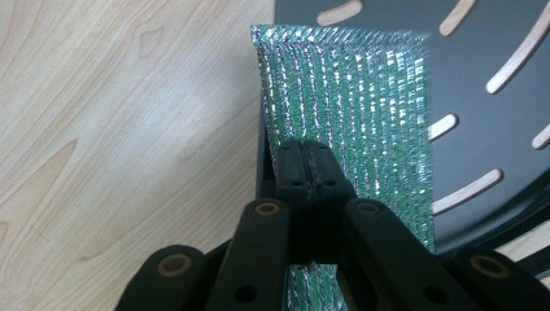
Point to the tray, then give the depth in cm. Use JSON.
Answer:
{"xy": [493, 39], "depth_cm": 14.8}

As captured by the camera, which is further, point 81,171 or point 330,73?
point 81,171

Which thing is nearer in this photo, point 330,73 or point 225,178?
point 330,73

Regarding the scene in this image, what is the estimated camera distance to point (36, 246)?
0.18 m

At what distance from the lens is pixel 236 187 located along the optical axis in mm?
166

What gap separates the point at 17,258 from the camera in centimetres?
17.9

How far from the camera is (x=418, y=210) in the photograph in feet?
0.43

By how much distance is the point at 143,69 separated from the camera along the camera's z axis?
0.526 feet

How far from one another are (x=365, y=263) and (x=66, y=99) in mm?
185

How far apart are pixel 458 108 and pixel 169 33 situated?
0.543 ft

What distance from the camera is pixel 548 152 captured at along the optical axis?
153 mm

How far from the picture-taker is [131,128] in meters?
0.17

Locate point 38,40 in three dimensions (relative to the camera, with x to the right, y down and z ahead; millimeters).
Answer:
(-137, -67, 161)

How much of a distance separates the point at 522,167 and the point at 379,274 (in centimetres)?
15.4

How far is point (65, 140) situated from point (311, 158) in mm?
155

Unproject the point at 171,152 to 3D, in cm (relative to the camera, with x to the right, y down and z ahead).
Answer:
(-6.1, -0.2, 16.5)

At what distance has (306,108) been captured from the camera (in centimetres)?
12.5
